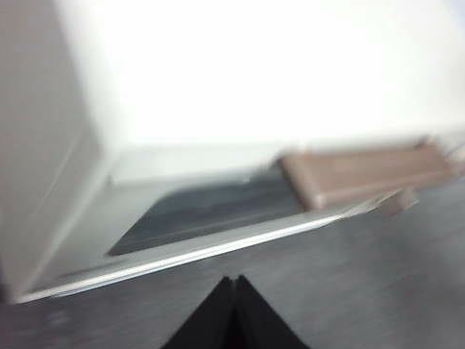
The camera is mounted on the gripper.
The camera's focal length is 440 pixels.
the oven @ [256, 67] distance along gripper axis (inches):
2.8
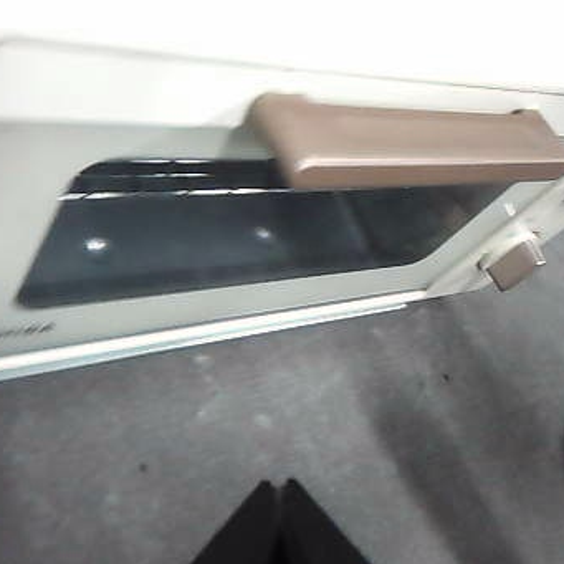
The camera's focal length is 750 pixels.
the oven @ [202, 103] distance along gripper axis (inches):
4.2
